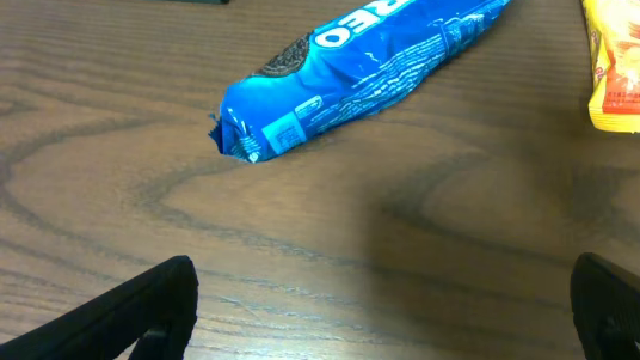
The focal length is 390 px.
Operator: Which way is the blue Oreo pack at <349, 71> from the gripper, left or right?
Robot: left
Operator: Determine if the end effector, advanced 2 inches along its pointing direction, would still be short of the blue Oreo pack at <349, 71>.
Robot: Yes.
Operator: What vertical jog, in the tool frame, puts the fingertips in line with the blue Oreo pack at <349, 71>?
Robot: 0.9 inches up.
